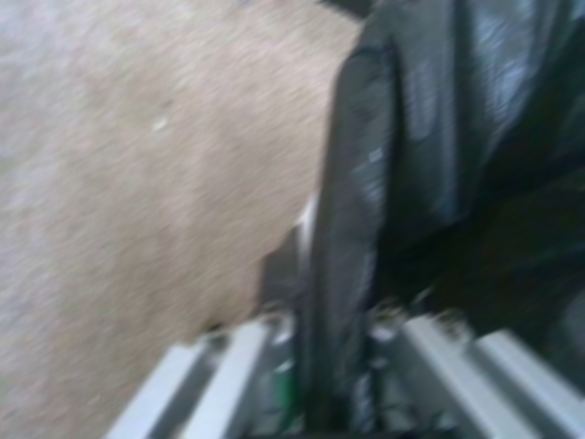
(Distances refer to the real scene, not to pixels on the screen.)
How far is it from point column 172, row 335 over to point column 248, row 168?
16.6 centimetres
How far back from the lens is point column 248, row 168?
36.9 centimetres
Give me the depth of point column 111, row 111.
32.3 centimetres
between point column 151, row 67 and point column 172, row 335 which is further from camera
point column 151, row 67
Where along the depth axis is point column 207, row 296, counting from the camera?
32.2 centimetres
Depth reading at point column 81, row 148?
30.4 centimetres
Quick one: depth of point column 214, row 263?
33.1 centimetres
